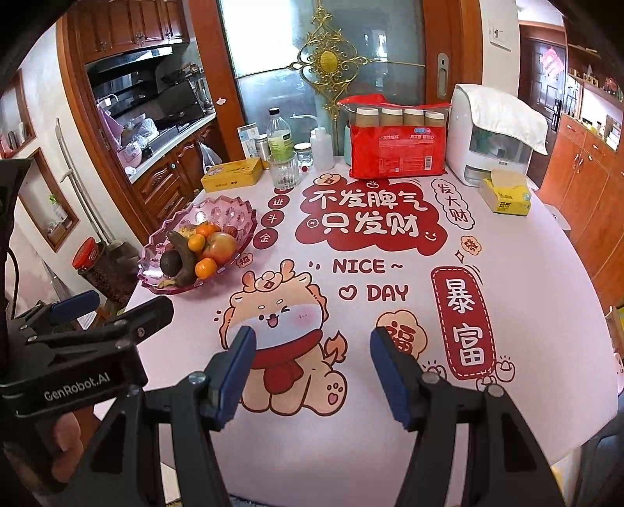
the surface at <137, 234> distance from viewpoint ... 111.6 centimetres
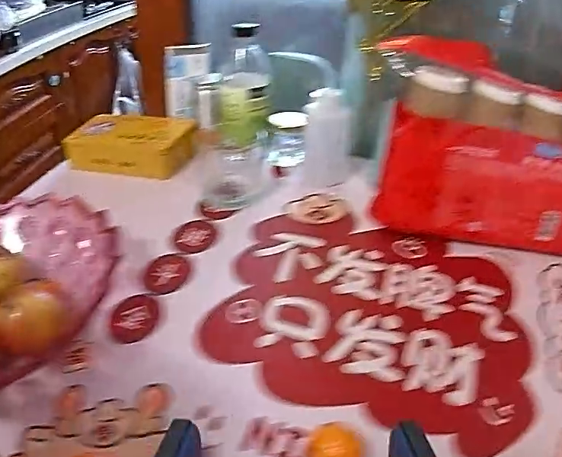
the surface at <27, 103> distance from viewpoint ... 139.7 centimetres
